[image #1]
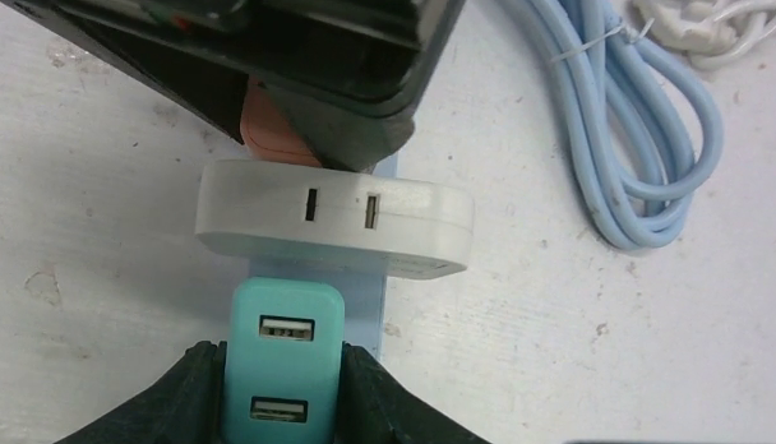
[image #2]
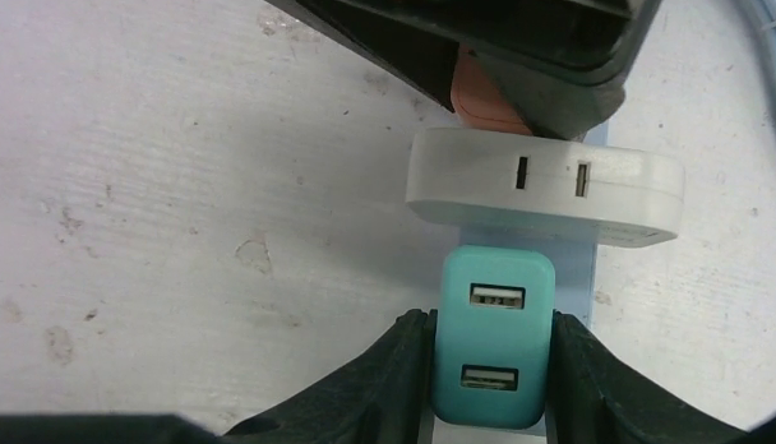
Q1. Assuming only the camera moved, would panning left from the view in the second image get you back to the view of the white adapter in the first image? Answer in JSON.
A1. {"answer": "no"}

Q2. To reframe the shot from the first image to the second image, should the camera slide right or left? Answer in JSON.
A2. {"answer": "left"}

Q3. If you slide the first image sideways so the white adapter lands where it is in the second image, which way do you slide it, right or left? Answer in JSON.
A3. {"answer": "right"}

